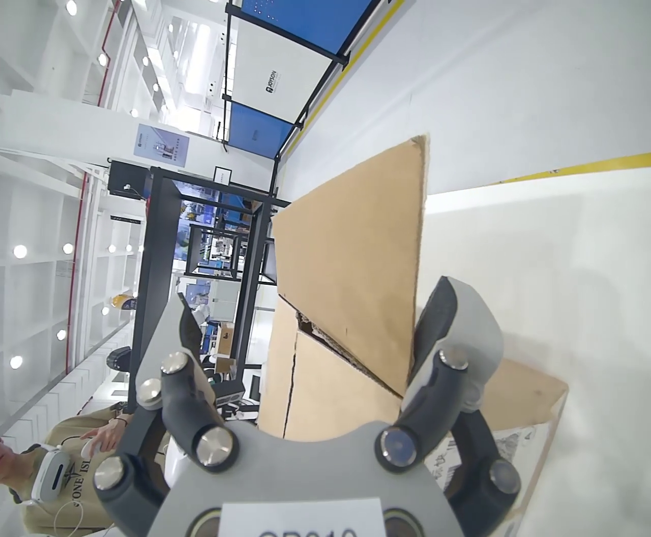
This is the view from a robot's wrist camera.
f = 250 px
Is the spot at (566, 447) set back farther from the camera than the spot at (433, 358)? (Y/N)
Y
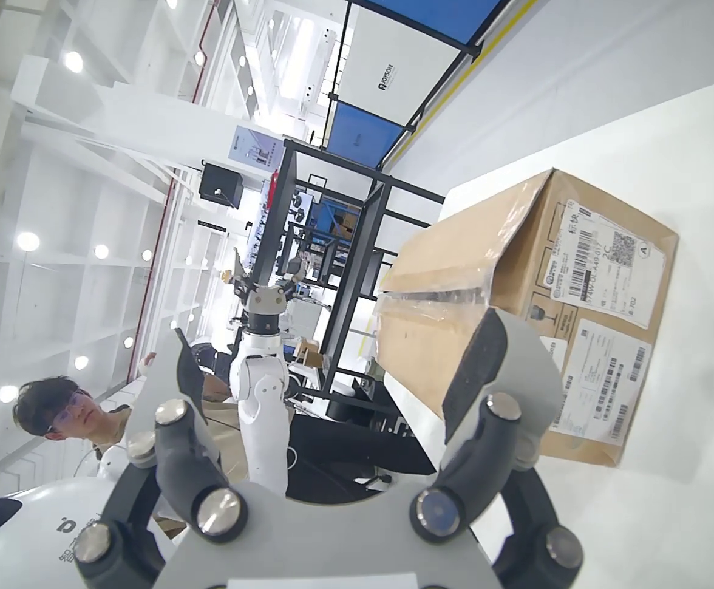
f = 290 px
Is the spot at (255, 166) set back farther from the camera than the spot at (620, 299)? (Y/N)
Y
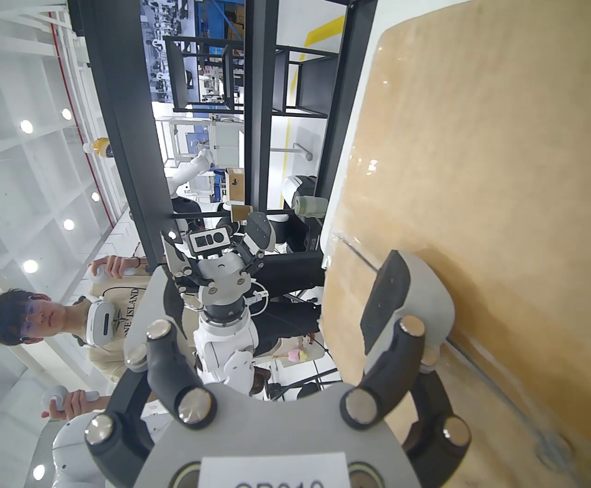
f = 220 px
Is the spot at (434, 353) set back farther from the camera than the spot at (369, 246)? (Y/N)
N
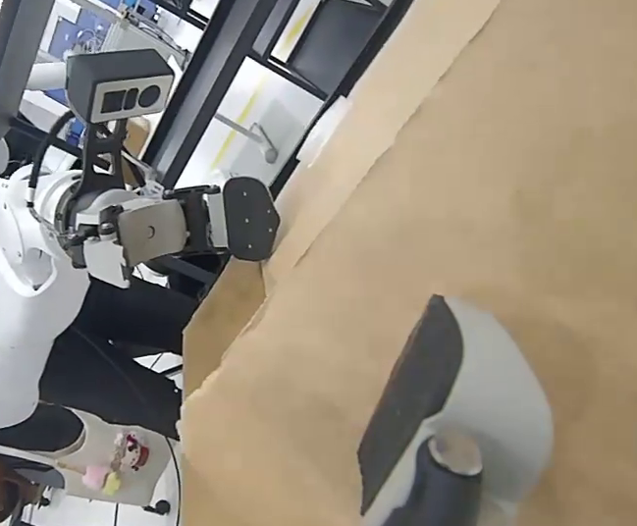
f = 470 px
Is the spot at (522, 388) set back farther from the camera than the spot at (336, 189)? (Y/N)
N
